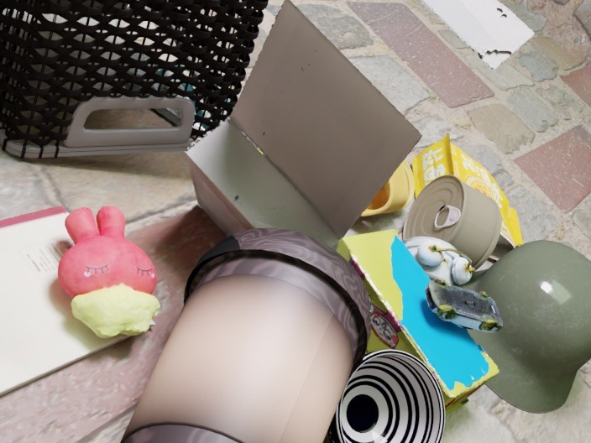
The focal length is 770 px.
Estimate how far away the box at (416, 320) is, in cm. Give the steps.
Edge pixels: (342, 239), (465, 402)
Physical span ~ 23.7 cm
Span in pixels = sqrt((465 - 342)**2 + (402 - 239)**2) = 204 px
Depth = focal length * physical span / span in pixels = 770 * 23.7 / 204 = 89.5 cm
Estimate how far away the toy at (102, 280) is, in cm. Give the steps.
Edge pixels: (108, 206), (108, 337)
Physical span ~ 11.7 cm
Span in pixels = 337 - 206 = 131 px
Depth = focal length * physical span / span in pixels = 770 * 11.7 / 131 = 68.8 cm
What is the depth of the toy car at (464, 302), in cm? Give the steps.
Edge pixels: (425, 296), (502, 319)
Physical span ~ 9.3 cm
Span in pixels = sqrt((502 - 425)**2 + (319 - 296)**2) = 80 px
Depth = focal length * physical span / span in pixels = 770 * 9.3 / 80 = 89.5 cm
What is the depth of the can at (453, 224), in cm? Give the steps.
Edge pixels: (413, 202), (499, 237)
Physical span ~ 13.1 cm
Span in pixels = sqrt((499 - 413)**2 + (237 - 202)**2) = 93 px
Depth = focal length * physical span / span in pixels = 770 * 13.1 / 93 = 108.5 cm
